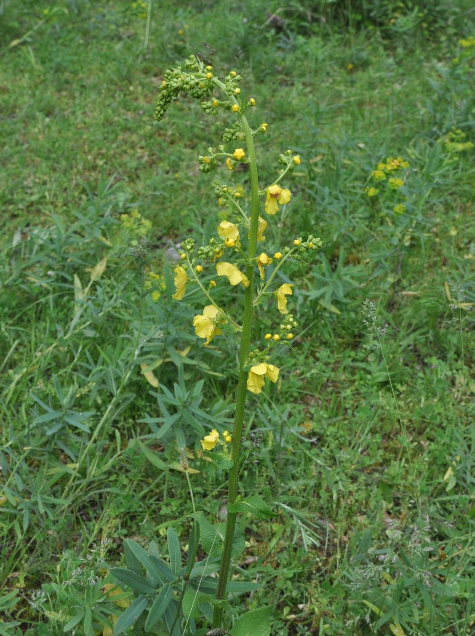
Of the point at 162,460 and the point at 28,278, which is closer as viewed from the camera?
the point at 162,460

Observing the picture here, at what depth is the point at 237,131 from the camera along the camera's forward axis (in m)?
1.60

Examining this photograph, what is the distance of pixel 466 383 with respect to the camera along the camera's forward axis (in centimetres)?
295

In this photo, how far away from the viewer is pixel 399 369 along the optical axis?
2.97 m

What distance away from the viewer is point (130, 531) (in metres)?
2.40

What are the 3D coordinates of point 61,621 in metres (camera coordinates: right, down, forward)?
(-0.56, 0.97, 1.95)

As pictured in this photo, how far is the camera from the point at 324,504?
2457 mm

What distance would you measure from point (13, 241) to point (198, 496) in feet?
6.17

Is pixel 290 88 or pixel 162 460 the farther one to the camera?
pixel 290 88

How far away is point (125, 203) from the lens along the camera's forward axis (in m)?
3.89

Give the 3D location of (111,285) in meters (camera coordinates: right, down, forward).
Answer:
(-0.69, -0.18, 3.32)

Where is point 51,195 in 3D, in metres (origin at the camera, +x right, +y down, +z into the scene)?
(-1.24, -0.81, 4.06)

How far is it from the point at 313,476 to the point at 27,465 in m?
1.19

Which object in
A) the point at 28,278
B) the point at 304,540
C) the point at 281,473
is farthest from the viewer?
the point at 28,278

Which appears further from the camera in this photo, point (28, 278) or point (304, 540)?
point (28, 278)

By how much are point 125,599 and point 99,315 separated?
4.27ft

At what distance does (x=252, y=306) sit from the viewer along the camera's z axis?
1678 mm

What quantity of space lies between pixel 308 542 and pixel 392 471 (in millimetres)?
634

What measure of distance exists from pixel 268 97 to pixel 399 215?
6.50 ft

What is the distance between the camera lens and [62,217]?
12.6 ft

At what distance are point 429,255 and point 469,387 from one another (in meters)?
0.95

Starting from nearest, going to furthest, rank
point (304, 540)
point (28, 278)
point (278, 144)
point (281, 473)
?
1. point (304, 540)
2. point (281, 473)
3. point (28, 278)
4. point (278, 144)

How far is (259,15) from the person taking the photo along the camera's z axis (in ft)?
17.7
